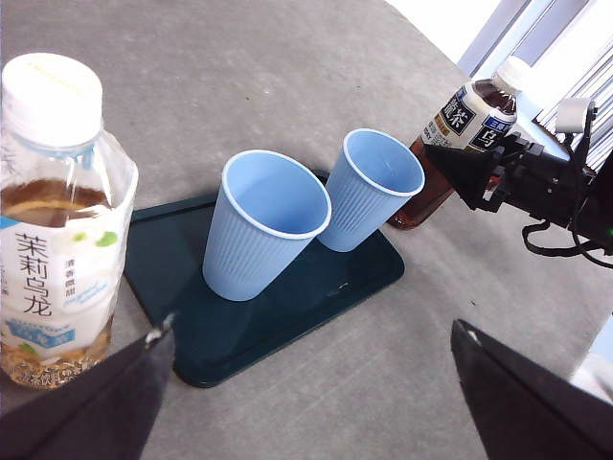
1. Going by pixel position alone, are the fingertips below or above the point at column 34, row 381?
above
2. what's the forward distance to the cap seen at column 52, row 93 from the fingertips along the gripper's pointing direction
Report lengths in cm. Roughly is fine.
roughly 5cm
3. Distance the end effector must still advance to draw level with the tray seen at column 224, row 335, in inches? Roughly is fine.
roughly 8in
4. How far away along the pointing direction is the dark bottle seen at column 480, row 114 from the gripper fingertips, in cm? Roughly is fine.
roughly 33cm
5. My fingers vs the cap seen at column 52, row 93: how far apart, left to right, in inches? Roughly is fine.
3in left
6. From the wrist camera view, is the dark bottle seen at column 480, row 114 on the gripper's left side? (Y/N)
N
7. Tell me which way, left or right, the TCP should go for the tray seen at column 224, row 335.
left
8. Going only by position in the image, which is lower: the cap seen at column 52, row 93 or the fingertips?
the fingertips
